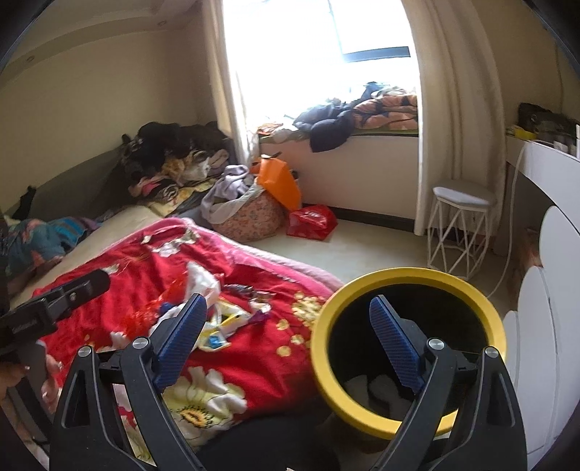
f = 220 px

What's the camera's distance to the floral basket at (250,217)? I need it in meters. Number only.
1.57
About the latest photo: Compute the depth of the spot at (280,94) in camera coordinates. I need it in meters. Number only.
2.03
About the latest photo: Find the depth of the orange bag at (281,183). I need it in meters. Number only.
1.59
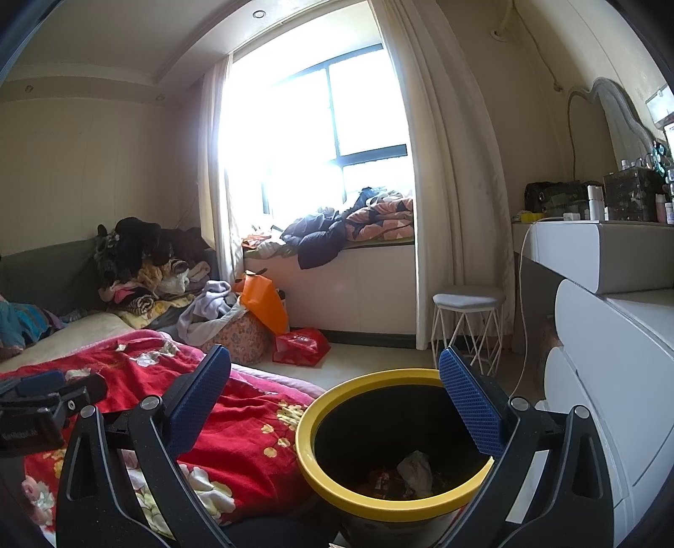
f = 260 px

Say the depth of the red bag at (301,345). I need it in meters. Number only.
1.59
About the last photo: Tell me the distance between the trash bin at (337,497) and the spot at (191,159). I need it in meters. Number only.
3.06
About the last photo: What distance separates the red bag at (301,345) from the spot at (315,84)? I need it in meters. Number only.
2.56
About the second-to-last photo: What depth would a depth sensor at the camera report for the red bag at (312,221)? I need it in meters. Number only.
1.56
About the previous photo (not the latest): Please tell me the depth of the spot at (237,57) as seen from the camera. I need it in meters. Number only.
1.50
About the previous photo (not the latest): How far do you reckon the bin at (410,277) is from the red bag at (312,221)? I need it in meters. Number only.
1.25
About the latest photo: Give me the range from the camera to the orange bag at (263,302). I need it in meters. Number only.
1.64
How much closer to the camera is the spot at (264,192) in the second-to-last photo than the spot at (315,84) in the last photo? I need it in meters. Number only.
0.64
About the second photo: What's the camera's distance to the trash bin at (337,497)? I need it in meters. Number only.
0.17
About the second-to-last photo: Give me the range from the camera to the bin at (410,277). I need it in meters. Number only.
0.33
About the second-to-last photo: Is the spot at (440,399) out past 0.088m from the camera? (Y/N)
N
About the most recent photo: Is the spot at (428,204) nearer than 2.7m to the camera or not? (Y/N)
Y
